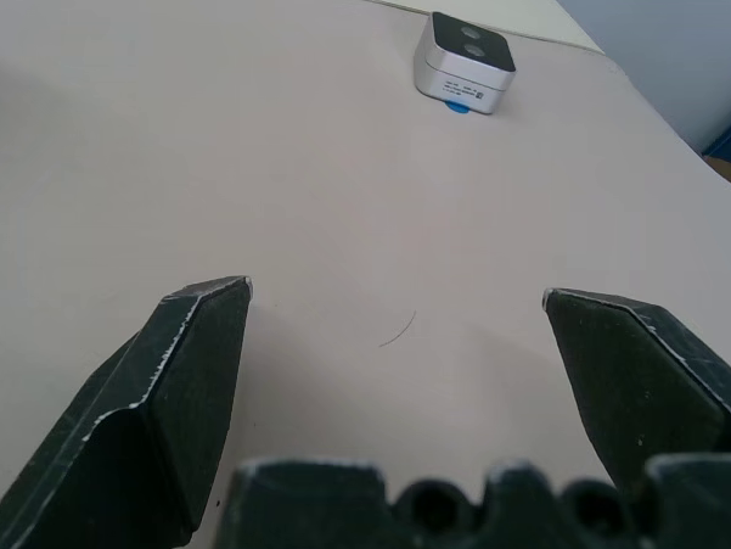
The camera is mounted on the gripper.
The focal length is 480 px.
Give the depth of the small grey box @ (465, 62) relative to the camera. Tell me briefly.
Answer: 217 millimeters.
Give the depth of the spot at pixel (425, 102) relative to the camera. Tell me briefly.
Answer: 228 millimeters.
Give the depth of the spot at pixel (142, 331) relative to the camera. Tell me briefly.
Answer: 67 millimeters.
